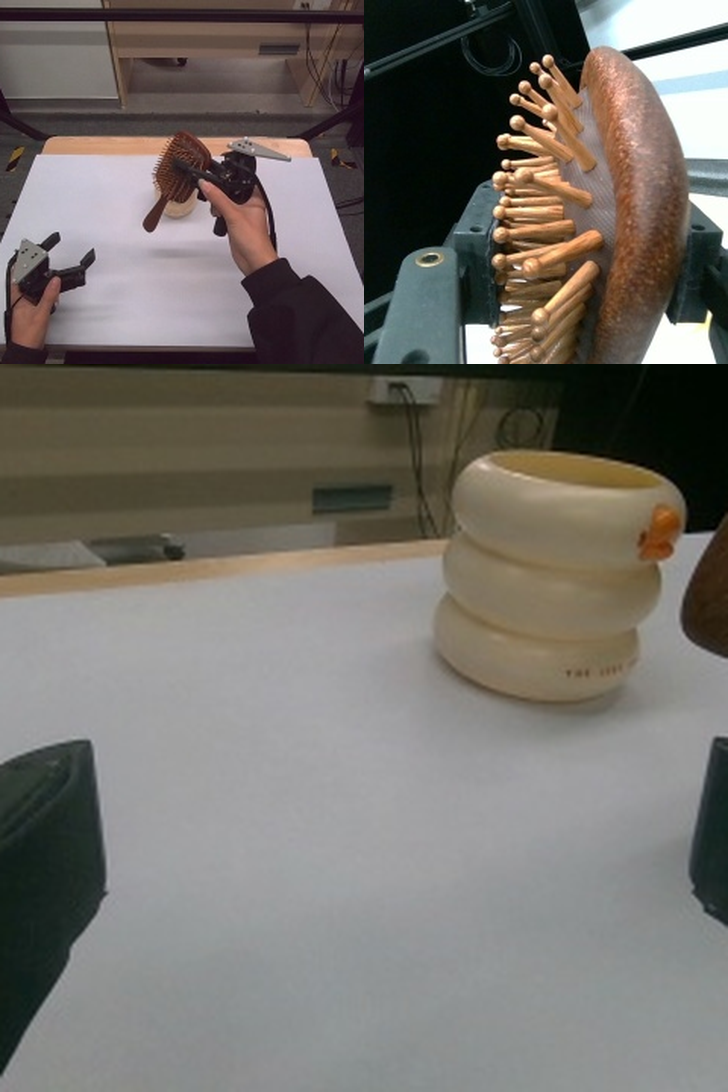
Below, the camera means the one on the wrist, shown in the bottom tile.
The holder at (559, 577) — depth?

The holder at (559, 577) sits about 28.0 cm away.

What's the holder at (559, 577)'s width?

roughly 9.6 cm

